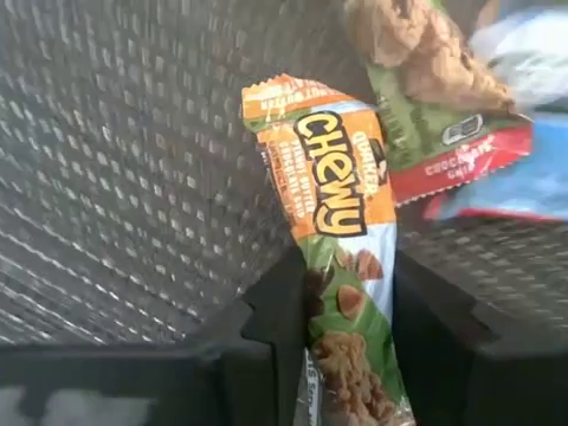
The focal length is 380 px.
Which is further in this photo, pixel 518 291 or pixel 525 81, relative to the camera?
pixel 518 291

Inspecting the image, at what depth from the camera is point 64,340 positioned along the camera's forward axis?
12.3 centimetres

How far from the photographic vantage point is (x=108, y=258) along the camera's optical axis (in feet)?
0.41

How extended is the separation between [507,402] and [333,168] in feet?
0.19

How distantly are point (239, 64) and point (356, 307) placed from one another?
0.09 metres

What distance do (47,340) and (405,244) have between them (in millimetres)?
117

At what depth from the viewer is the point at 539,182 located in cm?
10.6

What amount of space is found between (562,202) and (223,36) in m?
0.12

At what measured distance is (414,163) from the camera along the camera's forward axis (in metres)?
0.10

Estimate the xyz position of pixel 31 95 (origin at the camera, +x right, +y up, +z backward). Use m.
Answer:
(-0.080, 0.038, -0.127)

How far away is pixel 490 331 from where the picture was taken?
0.06 m

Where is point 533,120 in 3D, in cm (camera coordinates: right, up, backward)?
(6.7, 2.5, -10.0)

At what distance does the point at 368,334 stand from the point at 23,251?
0.357ft

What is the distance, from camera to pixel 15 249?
4.91 inches

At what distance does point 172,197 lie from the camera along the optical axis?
0.12 metres

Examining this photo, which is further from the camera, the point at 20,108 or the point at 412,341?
the point at 20,108

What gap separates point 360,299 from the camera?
87 millimetres

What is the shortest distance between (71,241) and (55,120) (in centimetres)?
3.9

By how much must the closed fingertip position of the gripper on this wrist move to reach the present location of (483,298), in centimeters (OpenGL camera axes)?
(4.9, -1.0, -1.5)

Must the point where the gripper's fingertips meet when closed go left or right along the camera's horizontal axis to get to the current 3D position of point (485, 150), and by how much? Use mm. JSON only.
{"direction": "right", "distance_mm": 36}

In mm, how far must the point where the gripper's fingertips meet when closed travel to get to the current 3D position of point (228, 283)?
38

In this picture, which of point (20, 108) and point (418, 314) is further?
point (20, 108)

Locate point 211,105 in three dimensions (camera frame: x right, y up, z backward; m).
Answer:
(-0.023, 0.035, -0.126)

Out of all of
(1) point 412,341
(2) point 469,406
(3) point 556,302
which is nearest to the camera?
(2) point 469,406

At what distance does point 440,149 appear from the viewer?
0.10m

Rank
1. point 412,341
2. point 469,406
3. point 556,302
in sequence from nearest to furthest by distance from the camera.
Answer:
point 469,406 → point 412,341 → point 556,302
